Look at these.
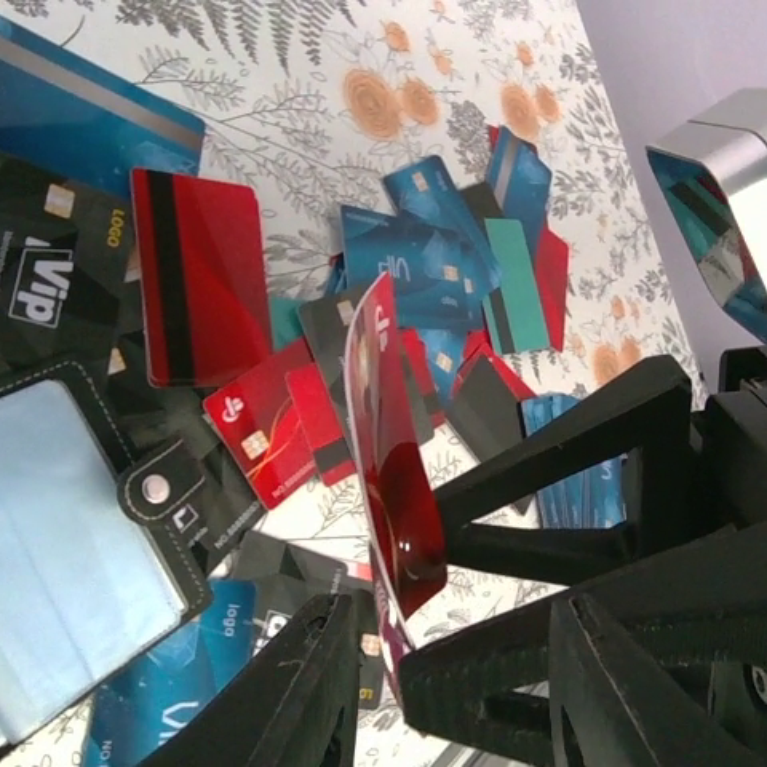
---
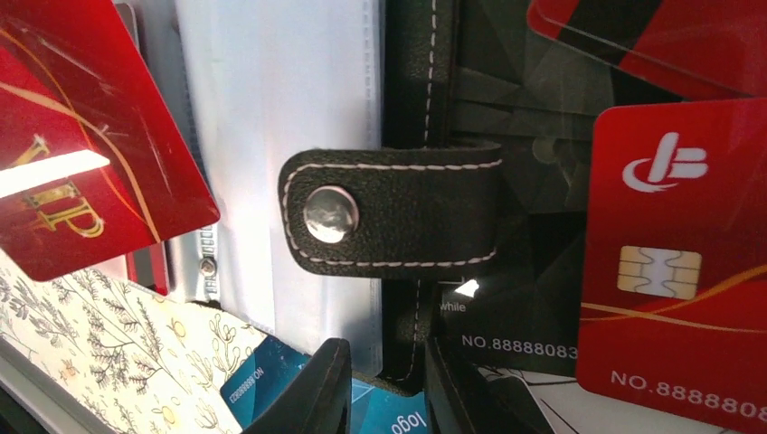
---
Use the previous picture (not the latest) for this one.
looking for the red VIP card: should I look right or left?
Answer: left
